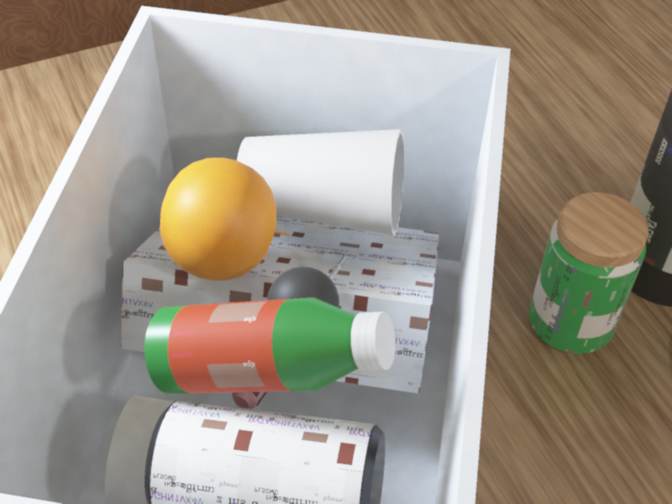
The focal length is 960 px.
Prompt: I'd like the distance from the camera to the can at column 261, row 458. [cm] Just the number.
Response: 50.2

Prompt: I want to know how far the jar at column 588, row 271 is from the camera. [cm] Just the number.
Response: 68.1

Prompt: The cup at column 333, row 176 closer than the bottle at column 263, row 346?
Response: no

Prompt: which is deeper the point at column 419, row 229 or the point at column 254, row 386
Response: point at column 419, row 229

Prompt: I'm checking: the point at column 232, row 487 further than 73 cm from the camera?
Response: no

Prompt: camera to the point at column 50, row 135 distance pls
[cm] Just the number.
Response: 91.3

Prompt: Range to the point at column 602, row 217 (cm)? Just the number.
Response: 69.0

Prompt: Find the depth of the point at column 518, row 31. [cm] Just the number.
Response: 103.3

